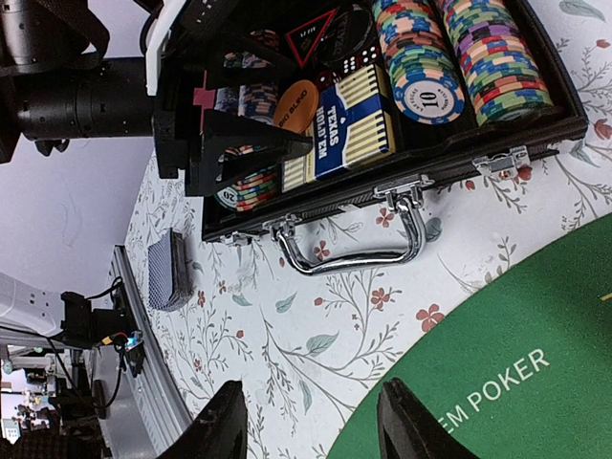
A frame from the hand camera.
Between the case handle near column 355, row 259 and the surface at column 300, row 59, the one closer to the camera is the case handle near column 355, row 259.
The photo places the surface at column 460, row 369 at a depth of fifteen centimetres.
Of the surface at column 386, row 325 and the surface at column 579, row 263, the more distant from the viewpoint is the surface at column 386, row 325.
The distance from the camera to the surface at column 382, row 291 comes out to nineteen centimetres.
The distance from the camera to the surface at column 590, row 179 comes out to twelve centimetres.
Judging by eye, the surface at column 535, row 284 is thirteen centimetres from the camera.
